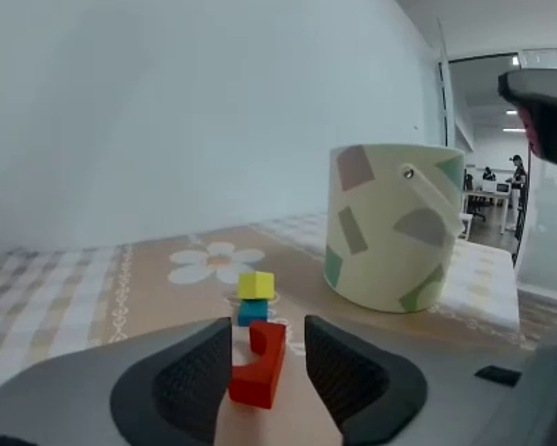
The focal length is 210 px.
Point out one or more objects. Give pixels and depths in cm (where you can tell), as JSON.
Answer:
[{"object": "red C-shaped block", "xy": [258, 364]}, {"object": "yellow block", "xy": [255, 286], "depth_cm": 22.0}]

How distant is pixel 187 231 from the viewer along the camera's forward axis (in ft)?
1.690

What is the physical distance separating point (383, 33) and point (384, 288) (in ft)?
5.265

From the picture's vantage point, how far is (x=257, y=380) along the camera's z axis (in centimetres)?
12.4

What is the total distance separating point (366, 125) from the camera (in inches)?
36.67

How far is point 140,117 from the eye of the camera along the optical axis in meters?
0.401

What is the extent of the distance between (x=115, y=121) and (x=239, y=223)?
422mm

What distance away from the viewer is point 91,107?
1.081ft

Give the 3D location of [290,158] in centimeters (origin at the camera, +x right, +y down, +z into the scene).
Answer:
(4.0, -21.9, 67.9)

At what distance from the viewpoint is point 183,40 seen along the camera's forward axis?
0.401 metres

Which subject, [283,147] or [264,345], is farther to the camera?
[283,147]

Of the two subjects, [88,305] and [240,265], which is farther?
[240,265]

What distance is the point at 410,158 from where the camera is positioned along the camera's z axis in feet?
0.572

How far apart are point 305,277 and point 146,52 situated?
626 mm

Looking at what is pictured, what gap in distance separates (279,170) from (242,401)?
61.7 cm

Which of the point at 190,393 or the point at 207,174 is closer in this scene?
the point at 190,393

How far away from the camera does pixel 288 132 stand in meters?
0.654

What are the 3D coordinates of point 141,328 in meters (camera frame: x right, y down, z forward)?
(-0.143, 0.114, 0.183)
